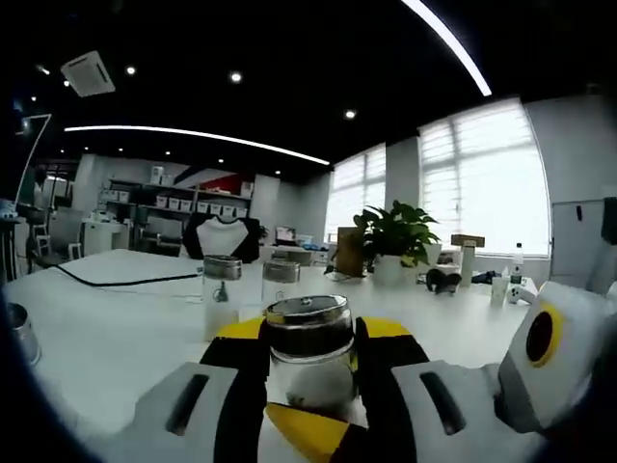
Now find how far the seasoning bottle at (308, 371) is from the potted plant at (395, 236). I get 0.79 meters.
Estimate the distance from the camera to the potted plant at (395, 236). Approximately 0.79 meters.
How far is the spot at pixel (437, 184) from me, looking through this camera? Its depth is about 2.19 meters.
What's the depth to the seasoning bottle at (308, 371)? Around 0.08 meters.
